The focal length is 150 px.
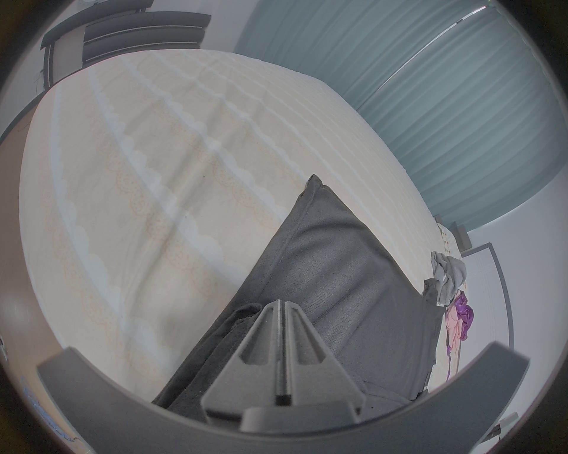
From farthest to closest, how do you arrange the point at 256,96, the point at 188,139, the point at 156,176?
the point at 256,96 > the point at 188,139 > the point at 156,176

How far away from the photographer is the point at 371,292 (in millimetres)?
169

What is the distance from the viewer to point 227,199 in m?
0.133

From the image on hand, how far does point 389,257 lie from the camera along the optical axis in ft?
0.697

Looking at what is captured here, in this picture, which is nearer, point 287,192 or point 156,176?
point 156,176

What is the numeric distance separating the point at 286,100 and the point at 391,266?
1.324ft

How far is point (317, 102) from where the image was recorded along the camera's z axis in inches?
16.37

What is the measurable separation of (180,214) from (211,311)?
7.7 centimetres

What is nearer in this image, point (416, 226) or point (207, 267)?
point (207, 267)

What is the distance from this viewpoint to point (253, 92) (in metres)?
0.240

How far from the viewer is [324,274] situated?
0.145m

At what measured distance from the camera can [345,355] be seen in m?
0.120

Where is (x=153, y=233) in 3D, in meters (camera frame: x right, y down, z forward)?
(-0.095, 0.005, 0.091)

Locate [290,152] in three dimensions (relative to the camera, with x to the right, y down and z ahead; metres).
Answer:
(0.010, -0.109, 0.209)

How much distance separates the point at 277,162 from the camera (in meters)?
0.187

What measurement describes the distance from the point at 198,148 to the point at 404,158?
5.326 feet

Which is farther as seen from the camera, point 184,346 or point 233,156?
point 233,156

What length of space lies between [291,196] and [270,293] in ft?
0.353

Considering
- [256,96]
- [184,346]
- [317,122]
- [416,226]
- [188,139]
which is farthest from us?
[416,226]

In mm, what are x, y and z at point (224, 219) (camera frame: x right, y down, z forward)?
(-50, -7, 125)

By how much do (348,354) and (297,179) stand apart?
0.210 meters

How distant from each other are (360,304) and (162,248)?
197 millimetres

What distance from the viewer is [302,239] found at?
149mm
